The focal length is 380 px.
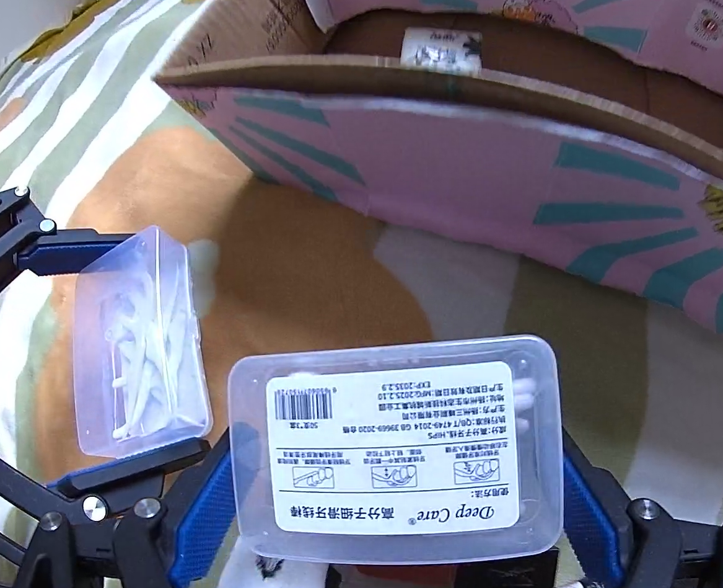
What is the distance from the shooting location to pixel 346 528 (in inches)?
3.06

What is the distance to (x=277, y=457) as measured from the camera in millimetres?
87

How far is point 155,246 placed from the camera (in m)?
0.16

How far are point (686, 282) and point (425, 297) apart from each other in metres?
0.12

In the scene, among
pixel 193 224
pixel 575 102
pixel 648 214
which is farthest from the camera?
pixel 193 224

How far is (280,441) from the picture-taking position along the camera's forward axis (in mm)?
88

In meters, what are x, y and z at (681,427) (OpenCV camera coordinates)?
(0.152, 0.061, 0.126)

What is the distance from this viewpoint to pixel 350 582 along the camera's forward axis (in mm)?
132

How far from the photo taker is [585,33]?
0.552ft

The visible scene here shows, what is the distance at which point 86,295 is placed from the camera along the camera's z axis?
166 mm

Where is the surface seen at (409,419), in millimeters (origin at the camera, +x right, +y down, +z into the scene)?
(11, 28, 82)

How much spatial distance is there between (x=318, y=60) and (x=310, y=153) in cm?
5.5

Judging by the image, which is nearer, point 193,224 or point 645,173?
point 645,173

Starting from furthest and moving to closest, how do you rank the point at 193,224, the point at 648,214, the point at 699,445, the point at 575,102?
the point at 193,224, the point at 699,445, the point at 648,214, the point at 575,102

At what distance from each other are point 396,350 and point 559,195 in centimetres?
8.3

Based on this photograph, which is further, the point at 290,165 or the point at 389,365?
the point at 290,165

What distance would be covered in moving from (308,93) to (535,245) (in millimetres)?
115

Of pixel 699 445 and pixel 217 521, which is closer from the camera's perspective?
pixel 217 521

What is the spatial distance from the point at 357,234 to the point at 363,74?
0.10 meters

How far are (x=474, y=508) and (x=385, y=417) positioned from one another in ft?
0.10

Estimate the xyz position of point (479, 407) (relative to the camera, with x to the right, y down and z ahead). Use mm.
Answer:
(26, 25, 80)

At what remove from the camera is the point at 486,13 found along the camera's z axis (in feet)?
0.67

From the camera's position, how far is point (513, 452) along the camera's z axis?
0.07m
